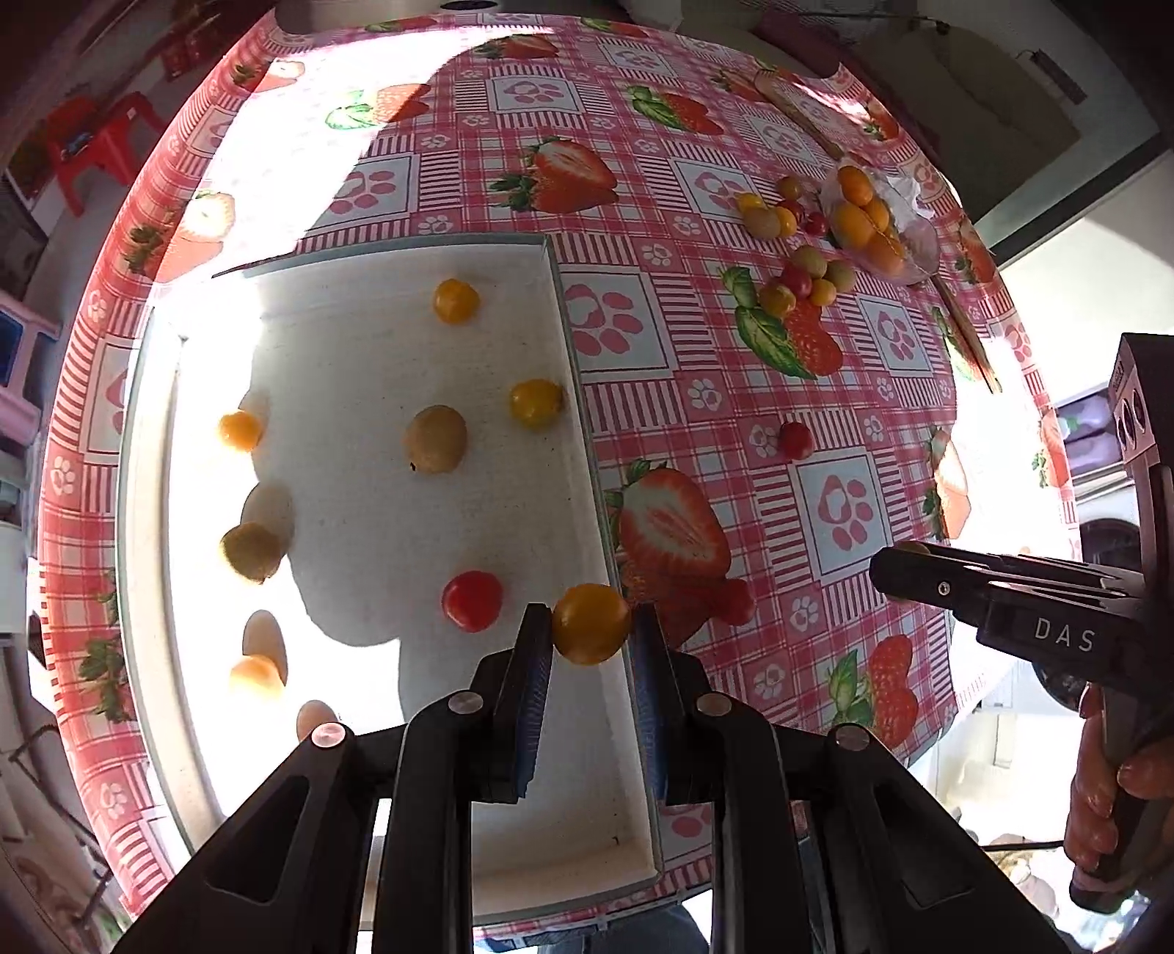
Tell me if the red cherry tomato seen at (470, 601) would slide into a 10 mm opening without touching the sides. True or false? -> False.
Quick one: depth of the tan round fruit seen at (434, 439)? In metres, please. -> 0.163 m.
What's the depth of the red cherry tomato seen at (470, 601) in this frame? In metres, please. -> 0.158 m.
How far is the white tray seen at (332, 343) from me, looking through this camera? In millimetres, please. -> 180 mm.
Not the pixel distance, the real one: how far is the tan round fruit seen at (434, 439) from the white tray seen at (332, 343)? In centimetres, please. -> 8.3 cm.
